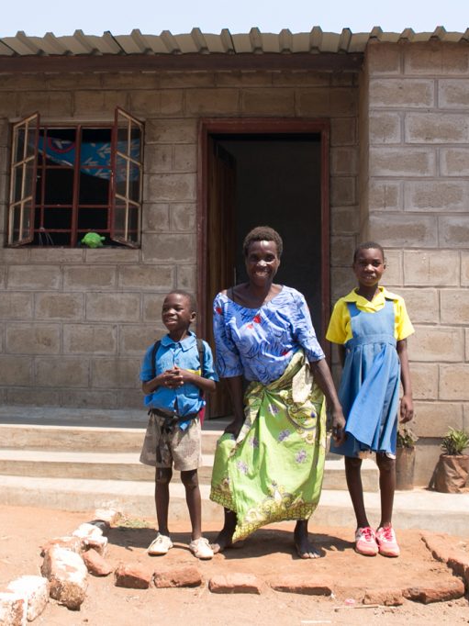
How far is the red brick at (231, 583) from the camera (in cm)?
343.4
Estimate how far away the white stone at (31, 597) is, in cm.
315.2
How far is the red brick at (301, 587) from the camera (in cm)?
344.1
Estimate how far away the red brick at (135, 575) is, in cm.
348.2
